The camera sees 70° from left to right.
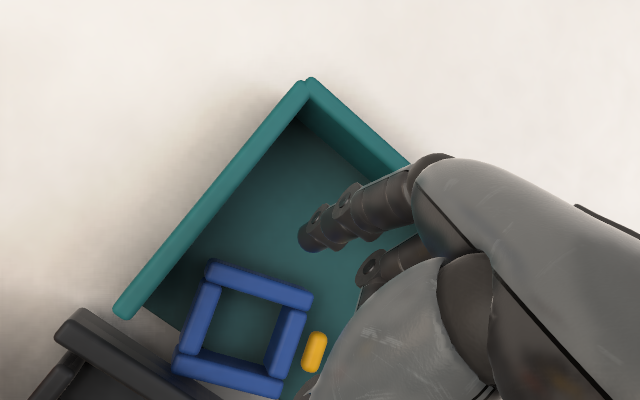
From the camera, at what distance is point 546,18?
0.33m

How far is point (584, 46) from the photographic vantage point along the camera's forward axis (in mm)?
334

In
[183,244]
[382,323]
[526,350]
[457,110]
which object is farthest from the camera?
[457,110]

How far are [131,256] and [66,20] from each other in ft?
0.42

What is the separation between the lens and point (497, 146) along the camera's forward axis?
31.2cm

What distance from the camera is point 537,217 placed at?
84mm

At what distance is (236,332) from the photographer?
258 millimetres

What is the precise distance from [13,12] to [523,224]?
0.865 feet

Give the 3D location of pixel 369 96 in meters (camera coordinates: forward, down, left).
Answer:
(0.286, -0.065, -0.031)

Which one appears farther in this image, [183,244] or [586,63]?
[586,63]

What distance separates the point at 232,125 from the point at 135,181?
6.1 centimetres

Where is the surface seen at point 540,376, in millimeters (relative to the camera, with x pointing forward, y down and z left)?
(63, 24, -30)

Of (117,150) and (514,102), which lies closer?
(117,150)

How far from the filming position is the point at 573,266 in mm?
69

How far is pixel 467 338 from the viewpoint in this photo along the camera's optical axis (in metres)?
0.08

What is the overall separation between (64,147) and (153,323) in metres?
0.10

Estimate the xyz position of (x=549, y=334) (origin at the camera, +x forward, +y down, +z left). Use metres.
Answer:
(0.064, 0.019, -0.032)

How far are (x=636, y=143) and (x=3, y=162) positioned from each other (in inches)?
16.41

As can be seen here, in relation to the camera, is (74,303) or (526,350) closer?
(526,350)

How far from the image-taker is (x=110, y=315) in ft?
0.80

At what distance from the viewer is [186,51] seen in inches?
10.08

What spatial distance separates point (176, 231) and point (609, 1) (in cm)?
35.1

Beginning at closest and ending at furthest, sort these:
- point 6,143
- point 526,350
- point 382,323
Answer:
1. point 526,350
2. point 382,323
3. point 6,143
